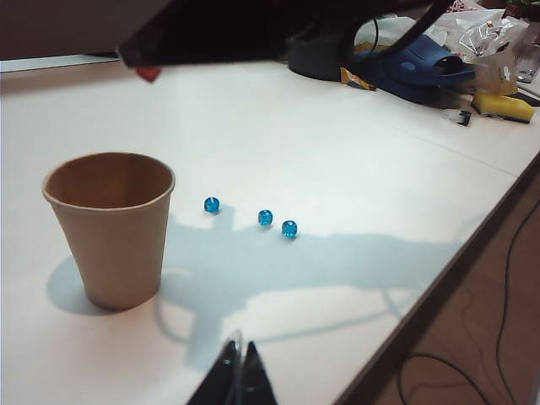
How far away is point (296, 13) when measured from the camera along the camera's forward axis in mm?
177

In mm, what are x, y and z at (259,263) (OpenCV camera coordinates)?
(-16, 53, 337)

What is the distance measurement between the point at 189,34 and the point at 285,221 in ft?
0.706

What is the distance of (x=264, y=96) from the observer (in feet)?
2.351

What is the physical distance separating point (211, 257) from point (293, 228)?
84mm

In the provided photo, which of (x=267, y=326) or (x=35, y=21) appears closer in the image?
(x=267, y=326)

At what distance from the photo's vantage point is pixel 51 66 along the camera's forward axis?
2.250 feet

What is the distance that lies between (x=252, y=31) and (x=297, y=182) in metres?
0.290

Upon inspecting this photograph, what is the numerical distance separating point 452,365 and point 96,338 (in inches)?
43.51

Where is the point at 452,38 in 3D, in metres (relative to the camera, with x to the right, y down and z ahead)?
(0.376, -0.354, 0.826)

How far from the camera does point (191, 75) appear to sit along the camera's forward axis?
75.8 centimetres

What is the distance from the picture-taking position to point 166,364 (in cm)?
24.7

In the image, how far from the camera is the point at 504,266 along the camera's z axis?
4.926 feet

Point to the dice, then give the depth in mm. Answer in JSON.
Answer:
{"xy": [149, 72], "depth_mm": 207}

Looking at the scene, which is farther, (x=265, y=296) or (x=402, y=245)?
(x=402, y=245)

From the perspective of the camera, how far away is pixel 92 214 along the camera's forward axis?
22.0cm

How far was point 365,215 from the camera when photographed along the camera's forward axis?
1.394 ft

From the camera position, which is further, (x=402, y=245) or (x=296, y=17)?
(x=402, y=245)
